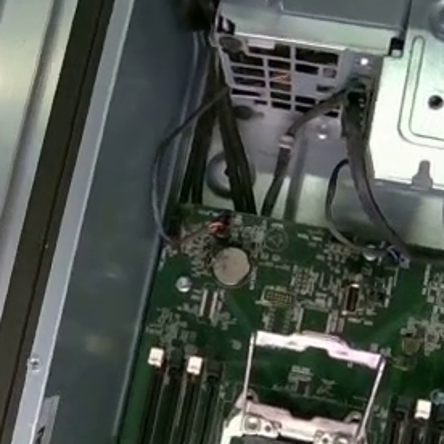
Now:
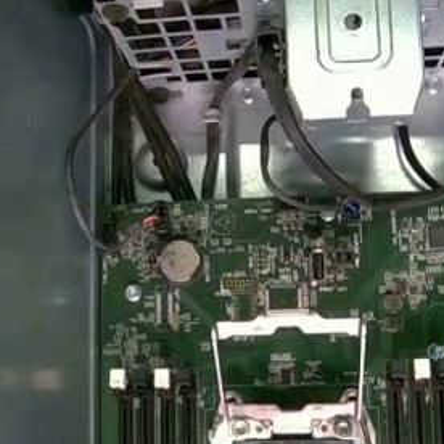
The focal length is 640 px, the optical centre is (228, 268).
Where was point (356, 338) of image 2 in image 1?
[372, 370]
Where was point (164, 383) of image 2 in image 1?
[195, 369]
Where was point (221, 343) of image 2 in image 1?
[256, 348]
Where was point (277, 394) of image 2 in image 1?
[290, 402]
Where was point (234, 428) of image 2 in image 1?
[246, 422]
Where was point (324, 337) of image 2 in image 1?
[343, 362]
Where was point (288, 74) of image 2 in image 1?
[369, 134]
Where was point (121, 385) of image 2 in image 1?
[157, 363]
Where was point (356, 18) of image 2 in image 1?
[438, 100]
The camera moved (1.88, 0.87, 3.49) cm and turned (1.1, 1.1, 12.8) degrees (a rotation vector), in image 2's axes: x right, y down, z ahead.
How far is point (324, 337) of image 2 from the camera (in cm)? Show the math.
In image 1: (343, 362)
Lens distortion: small
Corrected for the turn = (343, 362) rotated by (-1.1, -1.1, -12.8) degrees = (350, 348)
Shift in x = 350 − 324 = 26 px
Pixels from centre = 350 − 228 = 122 px
Depth = (focal length × move right − pixels from centre × move ahead) / shift = (640 × 1.88 − 122 × 3.49) / 26 = (1203.2 − 425.78) / 26 = 777.42 / 26 = 29.9 cm
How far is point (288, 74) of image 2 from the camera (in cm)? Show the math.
In image 1: (369, 134)
Lens distortion: small
Corrected for the turn = (369, 134) rotated by (-1.1, -1.1, -12.8) degrees = (324, 121)
Shift in y = 121 − 74 = 47 px
Pixels from centre = 121 − 268 = -147 px
Depth = (focal length × move down − pixels from centre × move ahead) / shift = (640 × 0.87 − (-147) × 3.49) / 47 = (556.8 − (-513.03)) / 47 = 1069.83 / 47 = 22.8 cm
